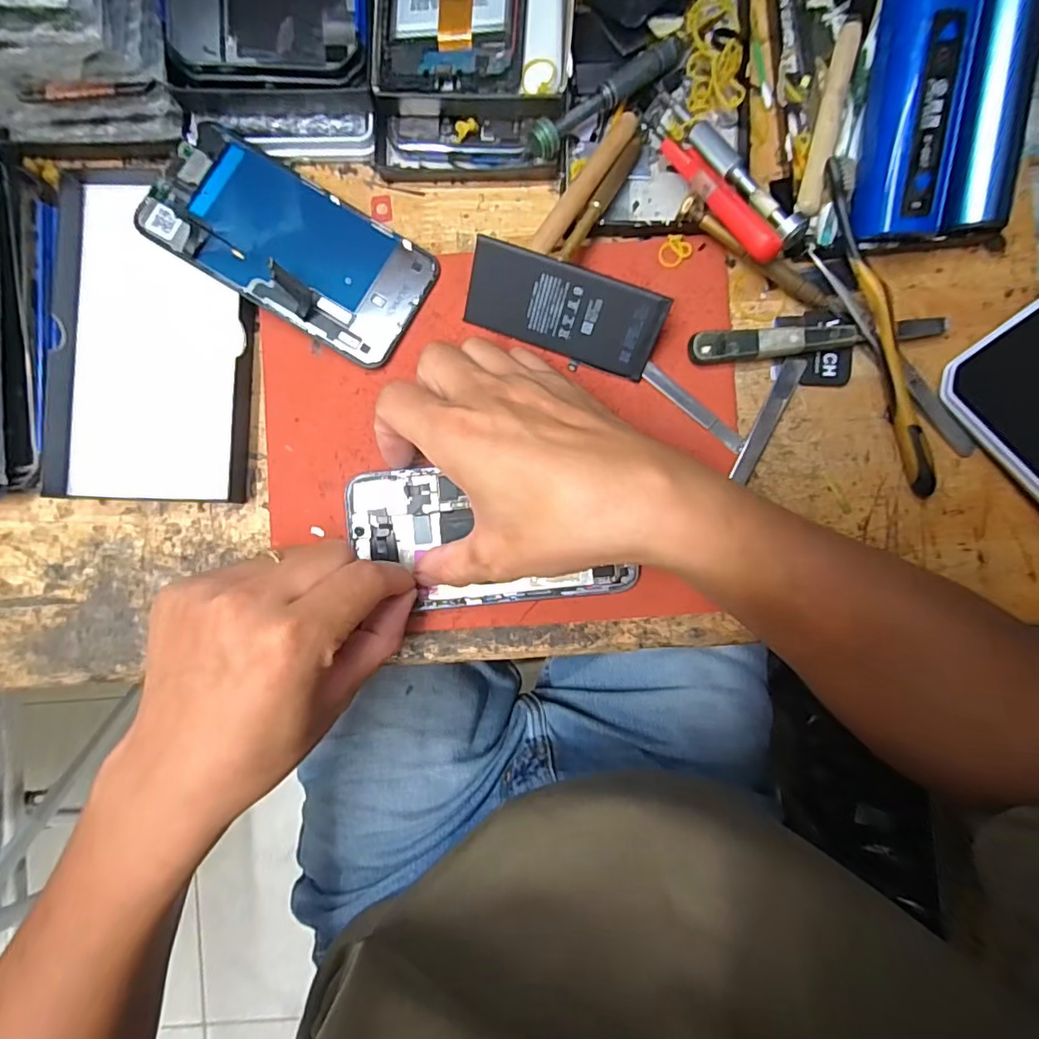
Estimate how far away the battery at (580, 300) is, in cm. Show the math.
Edge pixels: (470, 277), (658, 341)
Physical size across the view: about 10.1 cm
Size in the image = sqrt((658 - 470)^2 + (341 - 277)^2) = 199 px
Focal length: about 550 px
Distance from the camera = focal length * physical size / size in the image = 550 * 10.1 / 199 = 27.9 cm
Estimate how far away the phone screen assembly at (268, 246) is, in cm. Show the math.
Edge pixels: (165, 170), (413, 321)
Physical size across the view: about 15.0 cm
Size in the image = sqrt((413 - 165)^2 + (321 - 170)^2) = 290 px
Distance from the camera = focal length * physical size / size in the image = 550 * 15.0 / 290 = 28.4 cm
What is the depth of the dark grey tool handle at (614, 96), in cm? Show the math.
Edge pixels: (528, 153), (682, 40)
Physical size across the view: about 9.8 cm
Size in the image = sqrt((682 - 528)^2 + (153 - 40)^2) = 191 px
Distance from the camera = focal length * physical size / size in the image = 550 * 9.8 / 191 = 28.2 cm
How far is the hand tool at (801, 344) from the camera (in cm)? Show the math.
Edge pixels: (687, 349), (946, 331)
Physical size across the view: about 13.6 cm
Size in the image = sqrt((946 - 687)^2 + (349 - 331)^2) = 260 px
Distance from the camera = focal length * physical size / size in the image = 550 * 13.6 / 260 = 28.8 cm
